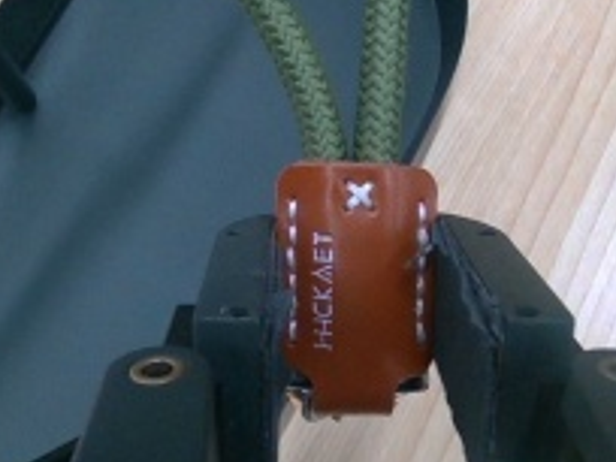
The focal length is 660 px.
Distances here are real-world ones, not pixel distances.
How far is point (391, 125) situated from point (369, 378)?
40mm

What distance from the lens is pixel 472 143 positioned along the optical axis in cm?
27.2

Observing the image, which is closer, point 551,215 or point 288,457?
point 288,457

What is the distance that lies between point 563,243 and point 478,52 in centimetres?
8.7

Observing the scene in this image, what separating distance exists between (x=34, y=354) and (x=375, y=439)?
0.433 feet

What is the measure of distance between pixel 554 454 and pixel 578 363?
1.2 centimetres

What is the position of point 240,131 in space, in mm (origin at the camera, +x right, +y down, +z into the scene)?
(-27, -39, 265)

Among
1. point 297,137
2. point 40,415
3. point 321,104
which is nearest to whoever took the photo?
point 321,104

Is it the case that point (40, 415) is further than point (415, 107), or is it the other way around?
point (415, 107)

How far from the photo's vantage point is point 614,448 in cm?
6.2

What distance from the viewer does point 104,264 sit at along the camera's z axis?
0.250 metres

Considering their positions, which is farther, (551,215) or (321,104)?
(551,215)

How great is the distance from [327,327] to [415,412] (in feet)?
0.536

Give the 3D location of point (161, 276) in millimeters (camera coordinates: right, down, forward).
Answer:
(-56, 18, 251)

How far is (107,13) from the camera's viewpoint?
0.271 m

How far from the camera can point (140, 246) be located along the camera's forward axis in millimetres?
253

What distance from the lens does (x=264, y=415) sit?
0.081 meters

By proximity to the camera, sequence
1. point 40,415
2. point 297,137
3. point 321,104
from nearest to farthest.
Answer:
1. point 321,104
2. point 40,415
3. point 297,137

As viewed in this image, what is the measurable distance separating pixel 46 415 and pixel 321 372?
176 millimetres

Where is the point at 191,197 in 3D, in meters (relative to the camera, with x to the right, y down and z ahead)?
(-0.045, -0.013, 0.258)

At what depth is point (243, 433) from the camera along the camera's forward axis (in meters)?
0.081

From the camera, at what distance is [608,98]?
0.923ft

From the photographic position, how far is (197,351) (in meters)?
0.079
